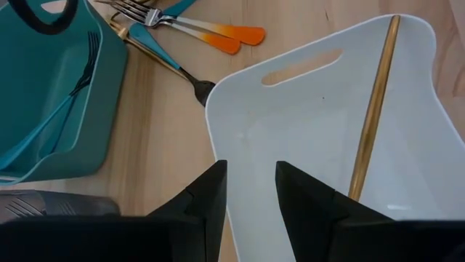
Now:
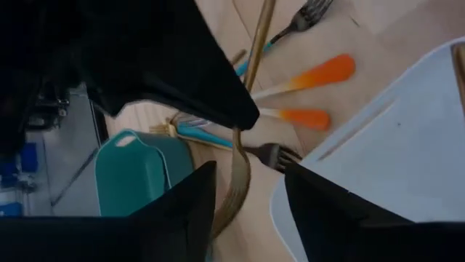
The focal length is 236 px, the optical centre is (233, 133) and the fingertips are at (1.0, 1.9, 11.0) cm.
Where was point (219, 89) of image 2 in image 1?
out of view
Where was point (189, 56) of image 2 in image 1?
out of view
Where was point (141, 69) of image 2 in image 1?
out of view
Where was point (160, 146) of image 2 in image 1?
[104, 34]
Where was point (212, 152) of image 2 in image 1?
[154, 67]
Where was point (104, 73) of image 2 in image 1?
out of view
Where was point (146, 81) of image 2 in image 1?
out of view
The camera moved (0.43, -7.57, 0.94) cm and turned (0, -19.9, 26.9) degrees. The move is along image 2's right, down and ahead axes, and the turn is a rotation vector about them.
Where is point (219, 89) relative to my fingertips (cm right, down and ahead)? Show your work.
Match in image 1: out of view, so can't triangulate
Depth by eye ≈ 11.0 cm
Right of the camera = (x - centre x) · depth / focal length = (219 - 233) · 11.0 / 236 = -0.7 cm
Down from the camera = (y - centre y) · depth / focal length = (89 - 133) · 11.0 / 236 = -2.1 cm
Offset = (right, down, depth) - fingertips = (-0.7, -2.1, 11.0) - (1.0, 1.9, 11.0) = (-1.7, -4.0, 0.0) cm
Is that point where the fingertips would close? no
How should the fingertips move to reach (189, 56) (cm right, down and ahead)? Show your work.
Match in image 1: out of view, so can't triangulate
Depth by eye ≈ 10.3 cm
Right of the camera = (x - centre x) · depth / focal length = (189 - 233) · 10.3 / 236 = -1.9 cm
Down from the camera = (y - centre y) · depth / focal length = (56 - 133) · 10.3 / 236 = -3.4 cm
Offset = (right, down, depth) - fingertips = (-1.9, -3.4, 10.3) - (1.0, 1.9, 11.0) = (-2.9, -5.3, -0.7) cm
Is that point where the fingertips would close? no
